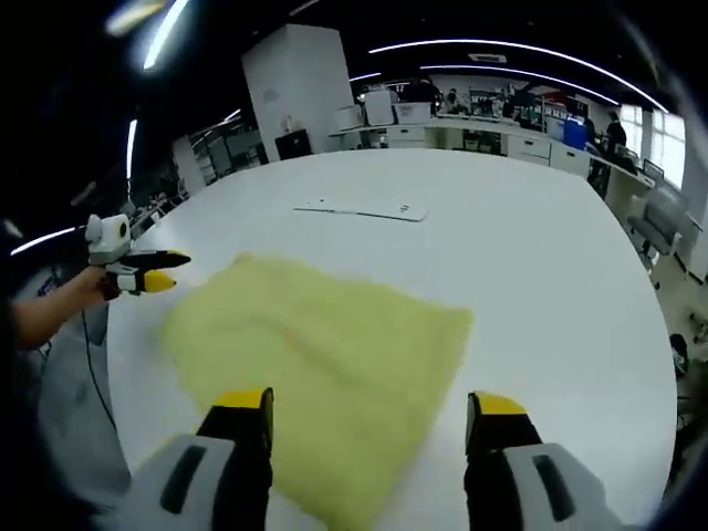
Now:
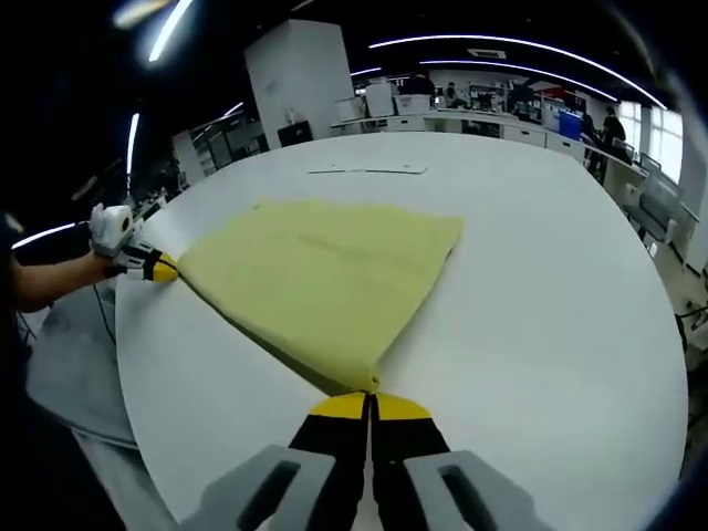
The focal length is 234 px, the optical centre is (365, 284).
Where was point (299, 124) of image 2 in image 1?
[296, 133]
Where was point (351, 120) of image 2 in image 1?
[350, 128]
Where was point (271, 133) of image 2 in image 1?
[269, 142]
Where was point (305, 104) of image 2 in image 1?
[303, 113]
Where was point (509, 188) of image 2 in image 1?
[522, 245]
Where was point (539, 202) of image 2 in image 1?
[554, 267]
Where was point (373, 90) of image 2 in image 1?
[372, 97]
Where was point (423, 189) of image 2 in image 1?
[423, 249]
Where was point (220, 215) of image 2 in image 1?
[206, 257]
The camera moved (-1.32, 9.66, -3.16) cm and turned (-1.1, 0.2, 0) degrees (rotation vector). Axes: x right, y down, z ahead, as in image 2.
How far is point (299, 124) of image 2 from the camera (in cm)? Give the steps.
Same point in image 1: (296, 133)
Lens distortion: too large to triangulate
Depth ~ 219.7 cm
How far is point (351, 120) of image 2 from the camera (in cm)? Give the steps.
Same point in image 1: (350, 128)
Lens distortion: too large to triangulate
Depth ~ 216.6 cm
